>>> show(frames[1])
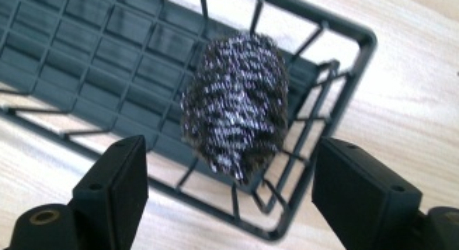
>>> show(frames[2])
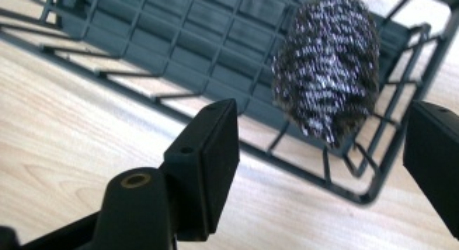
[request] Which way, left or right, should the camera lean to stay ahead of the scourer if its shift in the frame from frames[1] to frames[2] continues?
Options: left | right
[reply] right
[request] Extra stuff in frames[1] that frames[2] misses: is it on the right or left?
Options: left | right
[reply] right
